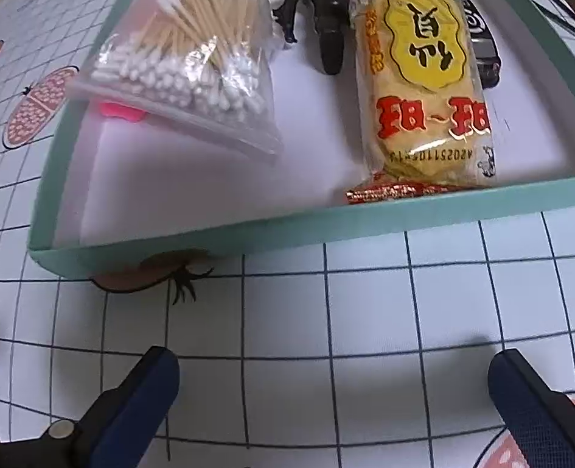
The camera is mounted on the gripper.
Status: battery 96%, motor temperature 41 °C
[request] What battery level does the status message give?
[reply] The battery level is 96%.
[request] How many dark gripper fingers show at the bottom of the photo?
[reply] Two fingers
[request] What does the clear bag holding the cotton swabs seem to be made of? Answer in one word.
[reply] Plastic
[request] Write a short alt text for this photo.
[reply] A green-rimmed tray holding a bag of cotton swabs and a yellow and red packet sits on a white checked surface, with dark gripper tips below.
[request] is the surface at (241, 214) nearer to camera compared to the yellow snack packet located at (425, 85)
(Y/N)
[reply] N
